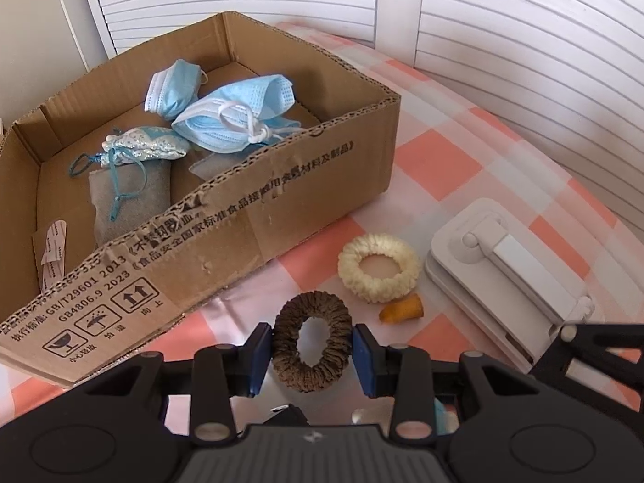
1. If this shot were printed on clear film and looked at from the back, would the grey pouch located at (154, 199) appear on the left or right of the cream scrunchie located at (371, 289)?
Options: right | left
right
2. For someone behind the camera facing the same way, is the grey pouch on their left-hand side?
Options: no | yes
yes
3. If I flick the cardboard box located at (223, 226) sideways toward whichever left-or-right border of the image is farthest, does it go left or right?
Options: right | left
right
